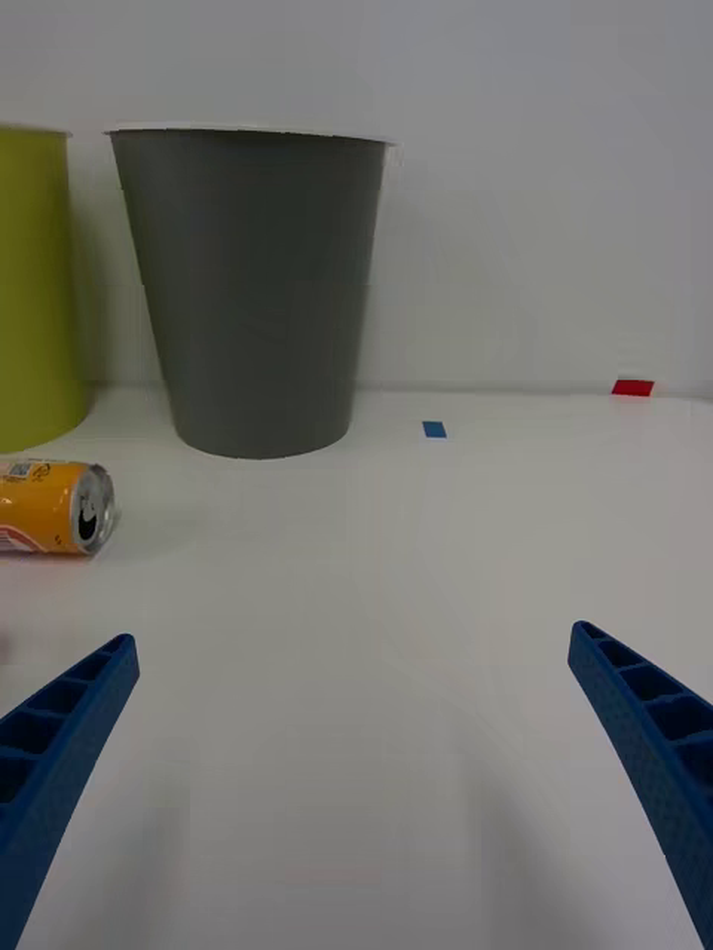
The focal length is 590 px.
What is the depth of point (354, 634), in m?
0.291
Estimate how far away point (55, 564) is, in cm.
33.3
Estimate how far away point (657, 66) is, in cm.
49.6
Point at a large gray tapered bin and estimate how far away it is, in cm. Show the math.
Pixel: (253, 278)
Edges: (226, 454), (248, 131)
Span in pixels = √((248 − 226)² + (454 − 131)²) = 324 px
Real span ≈ 22.7 cm
Distance from the camera = focal length × real span / span in pixels = 590 × 22.7 / 324 = 41.3 cm
